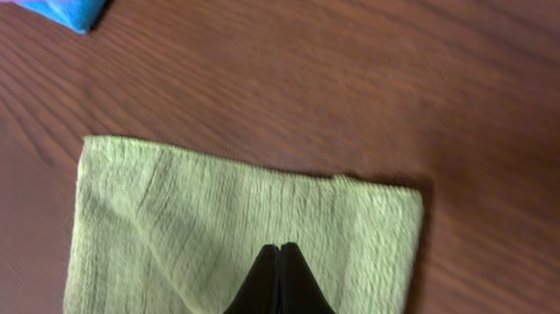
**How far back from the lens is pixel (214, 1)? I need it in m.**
0.220

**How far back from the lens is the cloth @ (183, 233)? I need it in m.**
0.210

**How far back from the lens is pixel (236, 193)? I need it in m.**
0.199

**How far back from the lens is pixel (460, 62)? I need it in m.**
0.165

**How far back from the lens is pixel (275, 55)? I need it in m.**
0.200

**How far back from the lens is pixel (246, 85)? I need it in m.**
0.205

